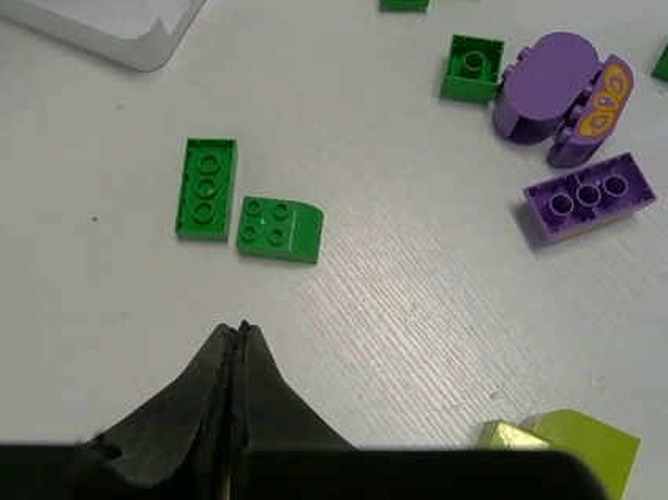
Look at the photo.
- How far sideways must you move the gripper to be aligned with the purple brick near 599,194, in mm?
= right by 192
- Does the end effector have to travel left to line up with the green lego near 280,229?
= No.
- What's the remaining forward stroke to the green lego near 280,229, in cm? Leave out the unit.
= 16.3
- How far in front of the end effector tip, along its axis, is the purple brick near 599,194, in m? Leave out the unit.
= 0.168
